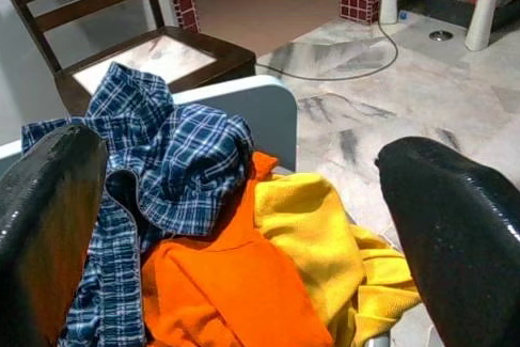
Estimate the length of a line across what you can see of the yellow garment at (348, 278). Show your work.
Real size: about 13.3 cm
Edge pixels: (296, 174), (377, 335)
Size in the image = sqrt((377 - 296)^2 + (335 - 174)^2) = 180 px
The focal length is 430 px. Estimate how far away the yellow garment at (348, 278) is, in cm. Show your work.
Depth = focal length * real size / size in the image = 430 * 13.3 / 180 = 31.8 cm
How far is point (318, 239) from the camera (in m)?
0.348
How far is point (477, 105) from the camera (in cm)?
129.1
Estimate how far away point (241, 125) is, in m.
0.372
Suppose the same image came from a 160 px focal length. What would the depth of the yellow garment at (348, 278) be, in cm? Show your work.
Depth = focal length * real size / size in the image = 160 * 13.3 / 180 = 11.8 cm
